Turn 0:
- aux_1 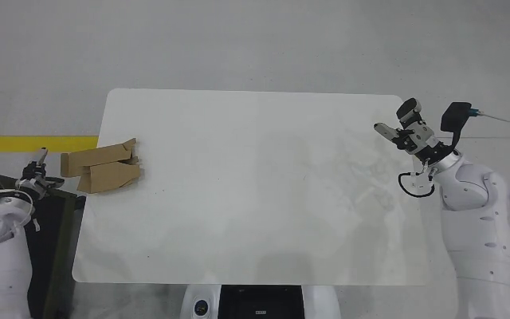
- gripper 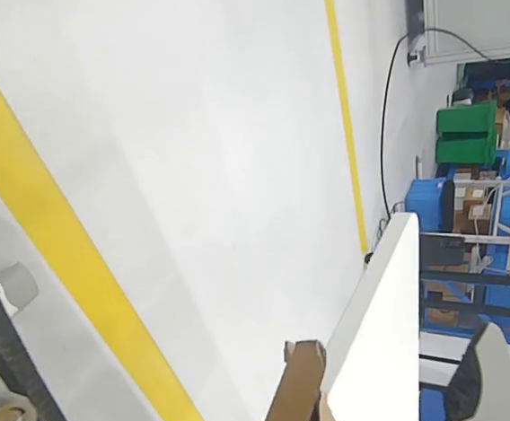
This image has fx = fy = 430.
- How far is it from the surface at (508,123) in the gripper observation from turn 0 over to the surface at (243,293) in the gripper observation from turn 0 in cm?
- 463 cm
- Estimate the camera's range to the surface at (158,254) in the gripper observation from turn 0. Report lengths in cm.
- 99 cm
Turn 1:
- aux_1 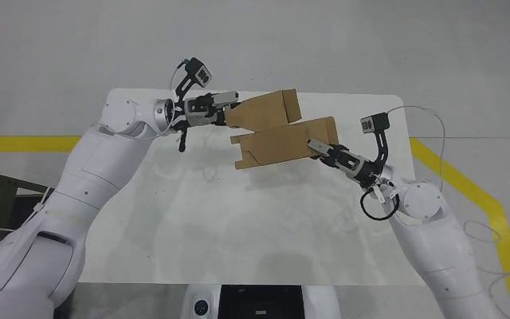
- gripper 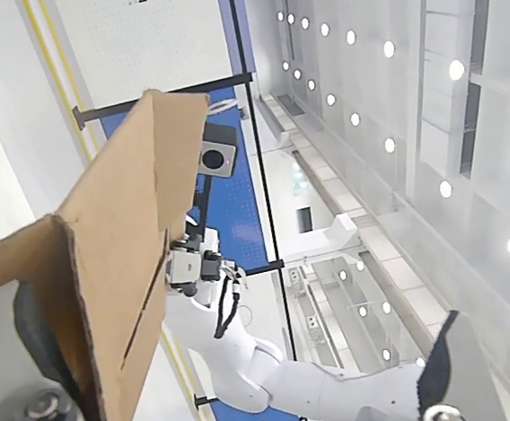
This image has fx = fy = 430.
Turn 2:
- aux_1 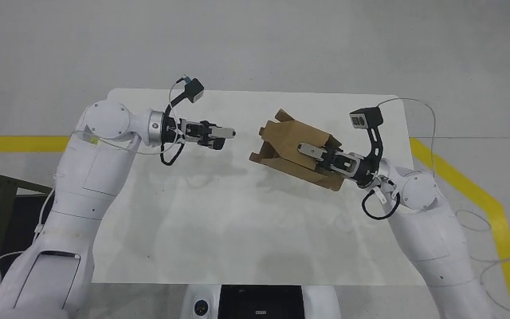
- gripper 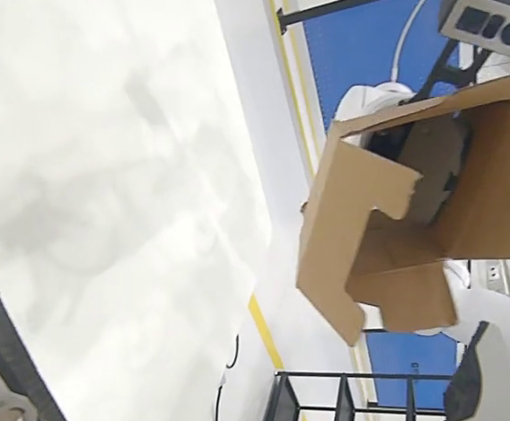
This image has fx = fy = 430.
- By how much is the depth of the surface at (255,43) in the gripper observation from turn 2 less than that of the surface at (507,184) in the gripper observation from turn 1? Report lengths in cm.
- 167 cm
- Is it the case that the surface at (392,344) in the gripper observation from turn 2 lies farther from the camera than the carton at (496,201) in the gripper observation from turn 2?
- Yes
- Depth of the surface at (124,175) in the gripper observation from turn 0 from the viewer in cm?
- 91 cm
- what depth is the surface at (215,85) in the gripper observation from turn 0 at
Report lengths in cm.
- 118 cm
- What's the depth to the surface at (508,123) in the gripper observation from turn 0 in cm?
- 483 cm
